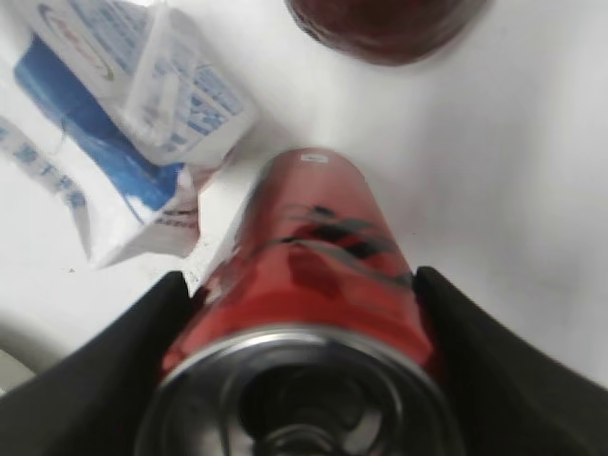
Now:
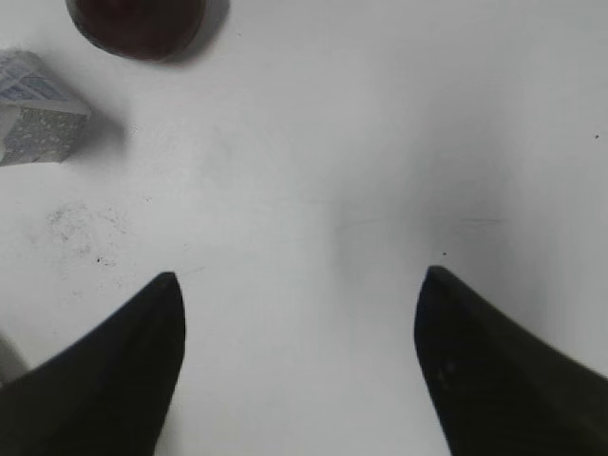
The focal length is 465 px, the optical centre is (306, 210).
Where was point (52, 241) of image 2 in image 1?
hidden
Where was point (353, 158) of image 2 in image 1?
out of view
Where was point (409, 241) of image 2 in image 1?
out of view
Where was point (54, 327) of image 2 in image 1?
hidden
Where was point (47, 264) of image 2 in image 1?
hidden
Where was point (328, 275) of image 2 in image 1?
hidden
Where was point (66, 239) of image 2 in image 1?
[193, 281]
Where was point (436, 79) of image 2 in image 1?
out of view
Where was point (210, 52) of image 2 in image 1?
[454, 47]
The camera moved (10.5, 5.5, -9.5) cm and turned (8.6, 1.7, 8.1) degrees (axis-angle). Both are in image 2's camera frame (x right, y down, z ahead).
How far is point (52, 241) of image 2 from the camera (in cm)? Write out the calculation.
In image 1: hidden, so can't triangulate
Depth ≈ 30.8 cm
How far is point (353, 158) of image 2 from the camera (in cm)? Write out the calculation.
In image 1: out of view, so can't triangulate
Depth ≈ 30.5 cm
